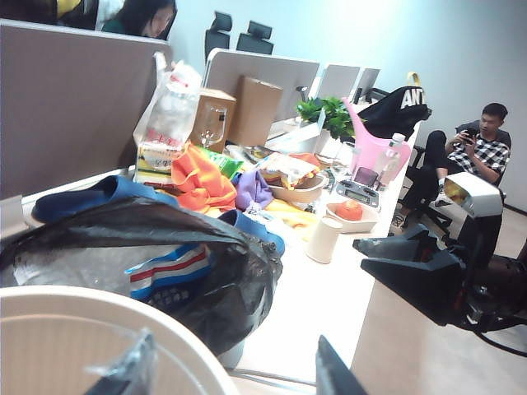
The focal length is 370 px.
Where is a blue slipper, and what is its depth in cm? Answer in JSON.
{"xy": [52, 207], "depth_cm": 74.9}
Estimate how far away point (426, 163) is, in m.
3.391
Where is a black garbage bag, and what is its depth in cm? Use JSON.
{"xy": [86, 248], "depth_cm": 40.7}
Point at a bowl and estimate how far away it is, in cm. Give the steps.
Position in the image: (306, 192)
Edges: (274, 197), (324, 186)
Apparent span = √((324 - 274)² + (197 - 186)²) = 51 px
Actual span ≈ 14.9 cm
Distance = focal length × actual span / apparent span = 370 × 14.9 / 51 = 108.1 cm
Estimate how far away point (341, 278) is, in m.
0.875
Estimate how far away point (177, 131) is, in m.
0.955
